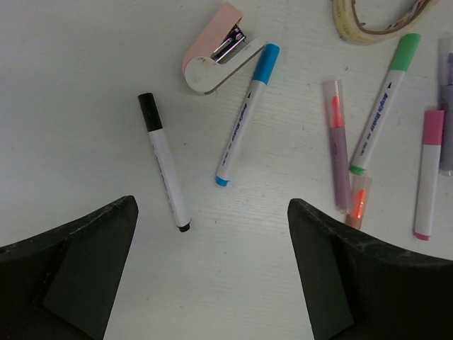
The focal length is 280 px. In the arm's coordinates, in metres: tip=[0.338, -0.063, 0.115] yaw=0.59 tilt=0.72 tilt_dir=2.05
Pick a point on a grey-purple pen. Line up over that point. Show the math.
Grey-purple pen: at (333, 85)
Going straight down, the gripper lands at: (205, 172)
Error right in the picture ≈ 0.107 m
Error up in the picture ≈ 0.074 m
Picture right, in the arm's axes = (cos(yaw), sin(yaw)) = (cos(0.59), sin(0.59)) = (0.831, 0.556)
Picture up, in the arm's axes = (-sin(yaw), cos(yaw)) = (-0.556, 0.831)
Move = error right · picture right + error up · picture up = 0.107 · (0.831, 0.556) + 0.074 · (-0.556, 0.831) = (0.048, 0.121) m
Goal = tip + move = (0.338, -0.063) + (0.048, 0.121) = (0.386, 0.058) m
Length of the move = √(0.048² + 0.121²) = 0.130 m
Lined up already (within 0.02 m)? 0.130 ≥ 0.02, so no
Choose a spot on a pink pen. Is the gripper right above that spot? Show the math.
Pink pen: at (433, 127)
Going straight down, the gripper lands at: (205, 172)
Error right in the picture ≈ 0.201 m
Error up in the picture ≈ 0.040 m
Picture right, in the arm's axes = (cos(yaw), sin(yaw)) = (cos(0.59), sin(0.59)) = (0.831, 0.556)
Picture up, in the arm's axes = (-sin(yaw), cos(yaw)) = (-0.556, 0.831)
Move = error right · picture right + error up · picture up = 0.201 · (0.831, 0.556) + 0.040 · (-0.556, 0.831) = (0.145, 0.145) m
Goal = tip + move = (0.338, -0.063) + (0.145, 0.145) = (0.483, 0.082) m
Length of the move = √(0.145² + 0.145²) = 0.205 m
Lined up (within 0.02 m)? 0.205 ≥ 0.02, so no
